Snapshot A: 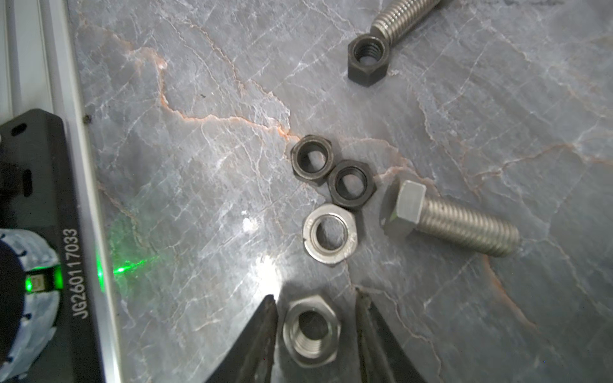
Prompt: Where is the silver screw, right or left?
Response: right

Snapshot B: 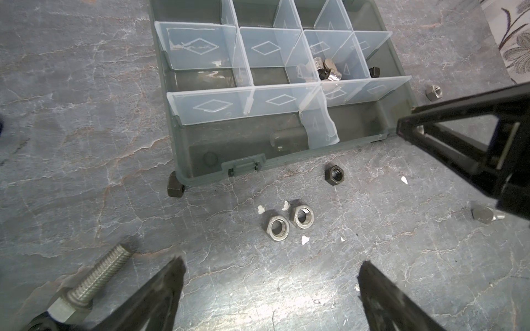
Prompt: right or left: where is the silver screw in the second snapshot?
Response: left

